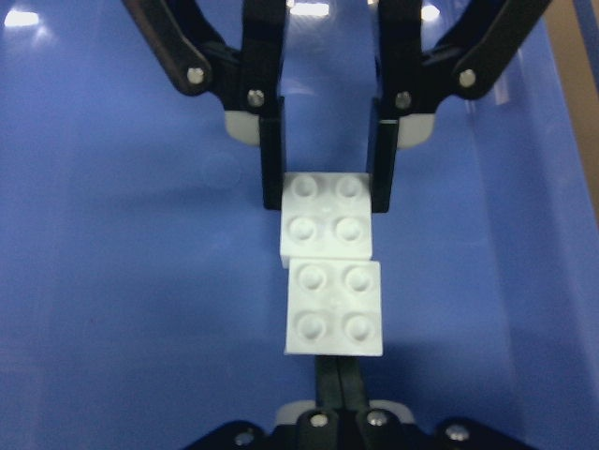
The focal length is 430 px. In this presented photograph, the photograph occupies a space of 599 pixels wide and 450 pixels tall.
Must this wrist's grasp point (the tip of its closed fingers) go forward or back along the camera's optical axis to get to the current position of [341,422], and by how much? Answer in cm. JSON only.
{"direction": "back", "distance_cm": 4.8}

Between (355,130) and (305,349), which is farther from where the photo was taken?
(355,130)

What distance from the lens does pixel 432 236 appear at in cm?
17.4

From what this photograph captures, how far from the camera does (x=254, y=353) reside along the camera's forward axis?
157 millimetres

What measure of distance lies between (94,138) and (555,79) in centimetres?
18.5

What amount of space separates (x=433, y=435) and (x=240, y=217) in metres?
0.102

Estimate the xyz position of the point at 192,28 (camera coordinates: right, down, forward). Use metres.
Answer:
(-0.033, -0.058, 0.129)

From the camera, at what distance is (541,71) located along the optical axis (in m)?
0.168

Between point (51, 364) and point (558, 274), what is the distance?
0.588 ft

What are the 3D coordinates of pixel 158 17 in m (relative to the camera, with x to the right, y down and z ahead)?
(-0.040, -0.057, 0.118)

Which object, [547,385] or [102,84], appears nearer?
[547,385]

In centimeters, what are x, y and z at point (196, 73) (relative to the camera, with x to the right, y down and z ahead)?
(-3.2, -4.4, 12.8)

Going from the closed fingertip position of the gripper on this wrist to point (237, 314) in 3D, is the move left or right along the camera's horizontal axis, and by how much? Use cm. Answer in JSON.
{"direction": "left", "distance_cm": 3.6}

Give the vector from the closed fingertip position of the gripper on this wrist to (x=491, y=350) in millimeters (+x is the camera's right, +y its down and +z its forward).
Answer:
(59, -11, 2)

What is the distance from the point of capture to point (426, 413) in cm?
15.4

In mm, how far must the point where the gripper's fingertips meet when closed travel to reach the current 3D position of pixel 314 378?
10

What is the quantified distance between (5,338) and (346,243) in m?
0.125

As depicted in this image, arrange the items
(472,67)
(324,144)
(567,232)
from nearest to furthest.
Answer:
(472,67) < (567,232) < (324,144)

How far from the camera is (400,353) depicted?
160 mm

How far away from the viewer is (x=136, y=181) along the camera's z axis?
0.568ft

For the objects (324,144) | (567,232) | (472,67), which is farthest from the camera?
(324,144)

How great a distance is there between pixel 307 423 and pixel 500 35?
0.379 feet

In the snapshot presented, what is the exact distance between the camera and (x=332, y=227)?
0.150 metres

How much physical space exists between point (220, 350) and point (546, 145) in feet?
0.461

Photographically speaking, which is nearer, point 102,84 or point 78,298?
point 78,298

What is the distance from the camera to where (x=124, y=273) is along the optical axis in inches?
6.38

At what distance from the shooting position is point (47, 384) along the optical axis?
5.87 inches
